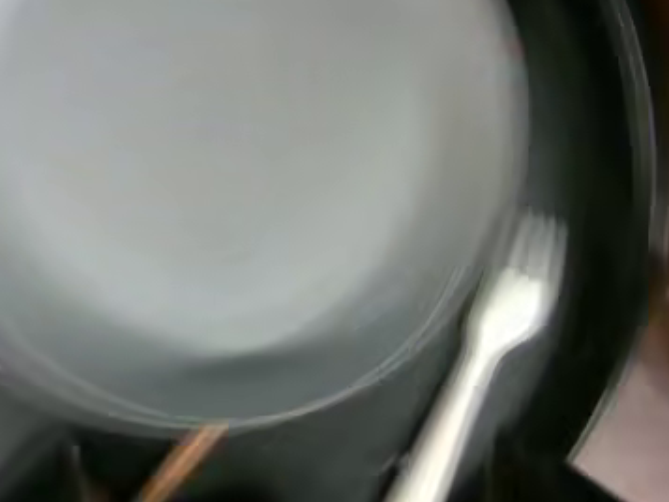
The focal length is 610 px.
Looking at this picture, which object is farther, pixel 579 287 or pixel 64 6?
pixel 579 287

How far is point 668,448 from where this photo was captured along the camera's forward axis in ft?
0.955

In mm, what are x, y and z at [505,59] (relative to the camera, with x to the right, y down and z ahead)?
(59, -67, 216)

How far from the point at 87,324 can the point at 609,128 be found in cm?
20.2

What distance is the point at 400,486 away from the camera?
25.5 centimetres

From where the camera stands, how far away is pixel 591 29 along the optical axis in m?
0.219

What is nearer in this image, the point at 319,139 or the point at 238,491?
the point at 319,139

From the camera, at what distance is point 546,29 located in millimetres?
216

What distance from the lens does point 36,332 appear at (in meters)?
0.203

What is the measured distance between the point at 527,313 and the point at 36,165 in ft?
0.592

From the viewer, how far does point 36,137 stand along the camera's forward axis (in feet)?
0.594

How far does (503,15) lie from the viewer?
0.211 metres

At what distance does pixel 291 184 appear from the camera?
0.209 meters

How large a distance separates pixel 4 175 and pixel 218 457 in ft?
0.426

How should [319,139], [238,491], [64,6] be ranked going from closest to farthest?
[64,6]
[319,139]
[238,491]

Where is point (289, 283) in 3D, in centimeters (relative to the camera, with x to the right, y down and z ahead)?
(-1.7, 1.2, 22.0)

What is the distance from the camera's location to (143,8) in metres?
0.179

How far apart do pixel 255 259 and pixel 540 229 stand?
0.110 meters

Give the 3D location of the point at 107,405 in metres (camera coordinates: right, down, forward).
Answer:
(-0.082, 0.056, 0.215)

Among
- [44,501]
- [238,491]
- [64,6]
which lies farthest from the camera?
[238,491]

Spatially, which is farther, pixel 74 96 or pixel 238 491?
pixel 238 491

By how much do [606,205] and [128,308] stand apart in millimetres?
182

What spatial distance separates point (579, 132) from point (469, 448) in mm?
134
